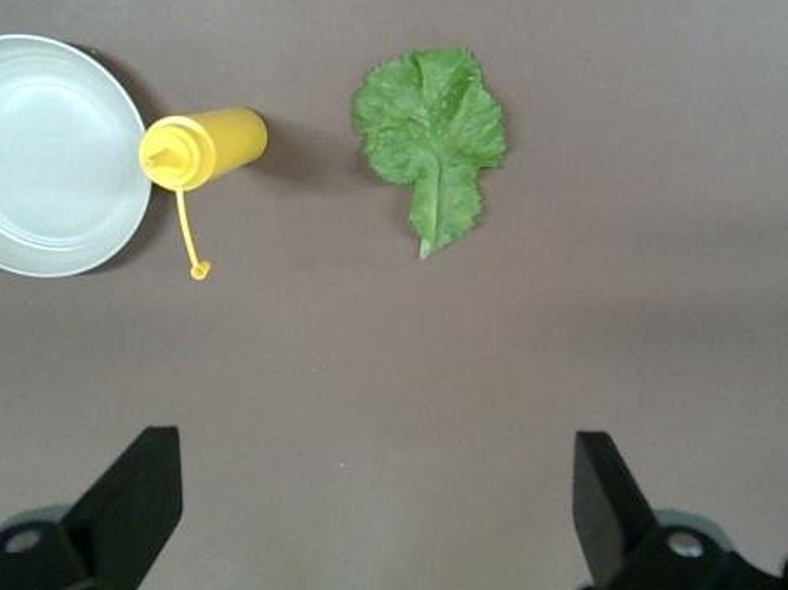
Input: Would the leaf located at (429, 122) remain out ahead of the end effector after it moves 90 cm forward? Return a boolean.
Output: false
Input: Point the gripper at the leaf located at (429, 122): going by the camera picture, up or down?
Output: up
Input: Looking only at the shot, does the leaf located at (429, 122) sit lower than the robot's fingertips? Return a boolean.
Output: false
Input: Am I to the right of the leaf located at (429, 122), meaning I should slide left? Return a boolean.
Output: false
